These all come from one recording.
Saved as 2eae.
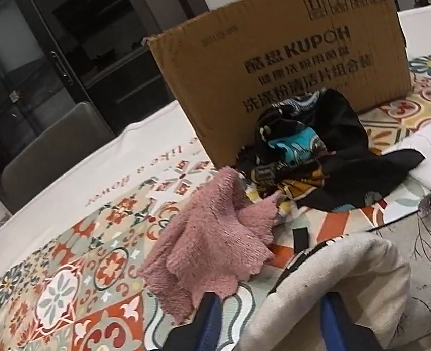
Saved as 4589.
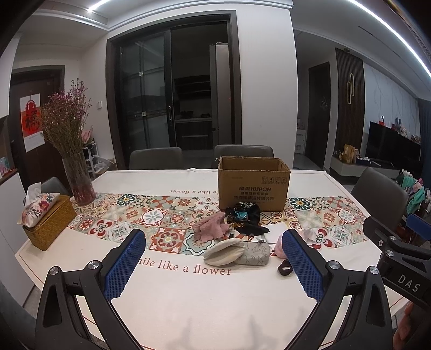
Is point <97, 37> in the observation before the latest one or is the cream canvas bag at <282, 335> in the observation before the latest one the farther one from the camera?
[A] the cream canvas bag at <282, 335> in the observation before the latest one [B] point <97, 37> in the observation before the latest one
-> B
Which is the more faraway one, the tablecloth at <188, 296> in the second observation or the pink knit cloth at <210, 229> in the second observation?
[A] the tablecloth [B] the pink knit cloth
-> B
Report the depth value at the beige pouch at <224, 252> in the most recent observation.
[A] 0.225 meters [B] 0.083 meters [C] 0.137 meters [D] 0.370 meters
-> D
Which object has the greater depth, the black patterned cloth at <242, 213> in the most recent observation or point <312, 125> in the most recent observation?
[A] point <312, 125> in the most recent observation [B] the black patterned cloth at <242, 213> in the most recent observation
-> A
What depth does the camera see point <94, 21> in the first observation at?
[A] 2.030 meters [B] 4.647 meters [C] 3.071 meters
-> C
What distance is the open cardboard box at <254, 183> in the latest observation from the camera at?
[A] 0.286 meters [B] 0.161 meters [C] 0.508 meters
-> C
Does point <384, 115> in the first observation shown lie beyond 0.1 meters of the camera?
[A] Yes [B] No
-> A
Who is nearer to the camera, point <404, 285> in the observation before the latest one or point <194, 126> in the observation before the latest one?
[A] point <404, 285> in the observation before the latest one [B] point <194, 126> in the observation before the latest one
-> A
